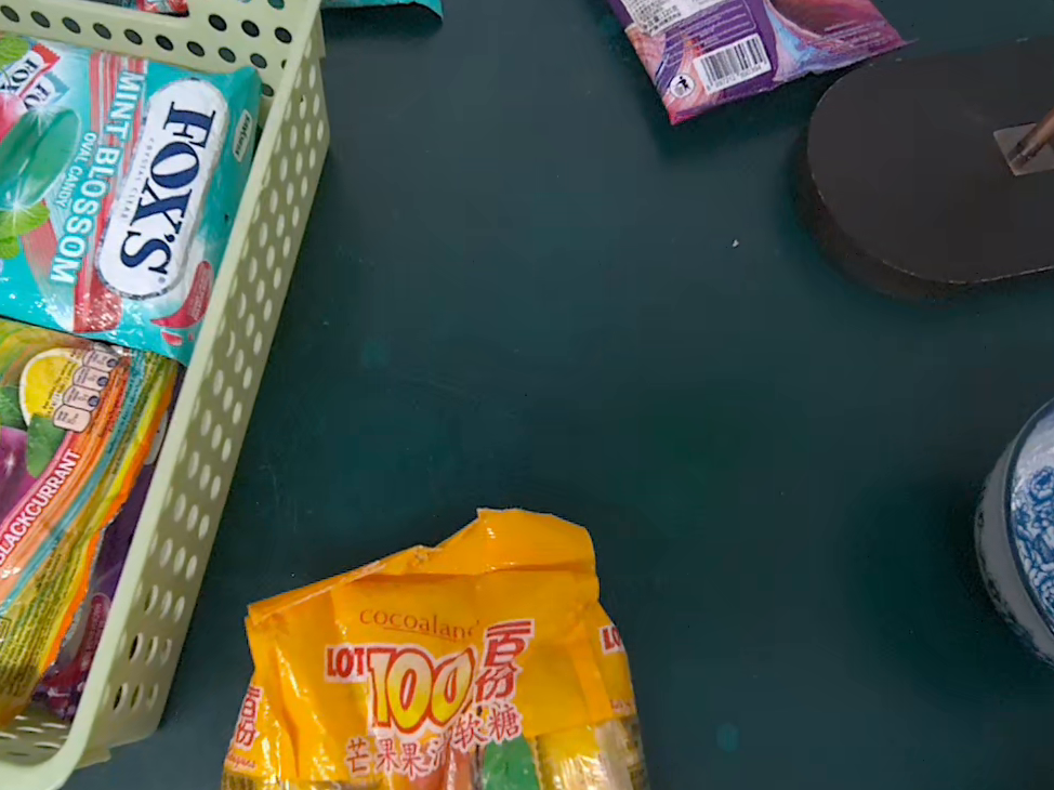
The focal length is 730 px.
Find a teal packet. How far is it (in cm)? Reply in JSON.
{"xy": [42, 174], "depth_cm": 30.9}
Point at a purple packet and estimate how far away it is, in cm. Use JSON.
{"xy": [742, 8], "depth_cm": 38.6}
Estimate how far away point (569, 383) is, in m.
0.34
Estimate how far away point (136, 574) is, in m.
0.22
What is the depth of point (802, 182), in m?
0.37
